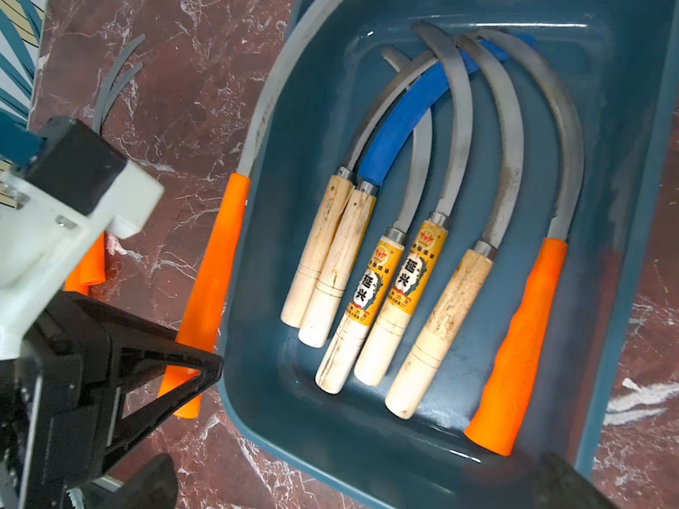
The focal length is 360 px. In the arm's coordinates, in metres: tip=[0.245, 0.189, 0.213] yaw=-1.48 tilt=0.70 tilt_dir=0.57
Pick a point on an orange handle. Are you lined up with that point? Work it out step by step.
Orange handle: at (494, 428)
Going straight down, the gripper lands at: (448, 375)
Gap right in the image ≈ 0.032 m
Gap up in the image ≈ -0.029 m
Image right, in the arm's axes = (cos(yaw), sin(yaw)) = (cos(-1.48), sin(-1.48)) = (0.091, -0.996)
Image up, in the arm's axes = (-sin(yaw), cos(yaw)) = (0.996, 0.091)
Move = gap right × image right + gap up × image up = 0.032 × (0.091, -0.996) + (-0.029) × (0.996, 0.091) = (-0.026, -0.035) m
Goal = tip + move = (0.245, 0.189) + (-0.026, -0.035) = (0.219, 0.154) m
Distance to move = √((-0.026)² + (-0.035)²) = 0.044 m
Lined up (within 0.02 m)? 0.044 ≥ 0.02, so no
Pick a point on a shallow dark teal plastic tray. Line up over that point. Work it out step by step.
Shallow dark teal plastic tray: at (603, 10)
Going straight down, the gripper lands at: (448, 375)
Gap right in the image ≈ 0.116 m
Gap up in the image ≈ 0.238 m
Image right, in the arm's axes = (cos(yaw), sin(yaw)) = (cos(-1.48), sin(-1.48)) = (0.091, -0.996)
Image up, in the arm's axes = (-sin(yaw), cos(yaw)) = (0.996, 0.091)
Move = gap right × image right + gap up × image up = 0.116 × (0.091, -0.996) + 0.238 × (0.996, 0.091) = (0.248, -0.094) m
Goal = tip + move = (0.245, 0.189) + (0.248, -0.094) = (0.493, 0.095) m
Distance to move = √(0.248² + (-0.094)²) = 0.265 m
Lined up before moving (within 0.02 m)? 0.265 ≥ 0.02, so no
